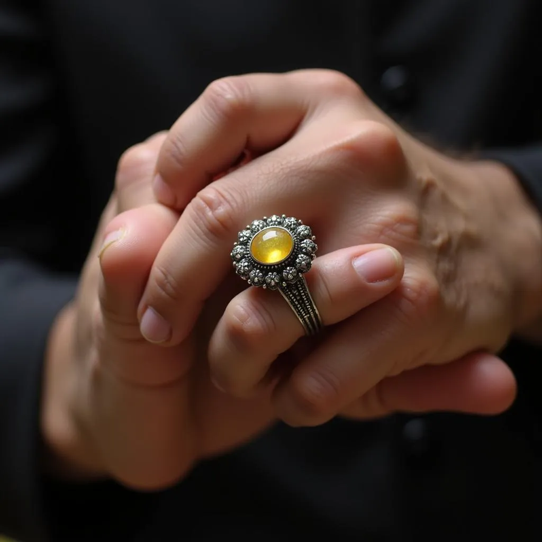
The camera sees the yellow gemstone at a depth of 23.0 centimeters.
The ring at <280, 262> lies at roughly 22.8 centimeters from the camera.
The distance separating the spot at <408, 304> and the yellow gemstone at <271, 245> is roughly 4.1 centimeters.
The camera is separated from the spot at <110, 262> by 24.1 centimeters.
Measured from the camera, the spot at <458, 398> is 26.3 centimeters away.
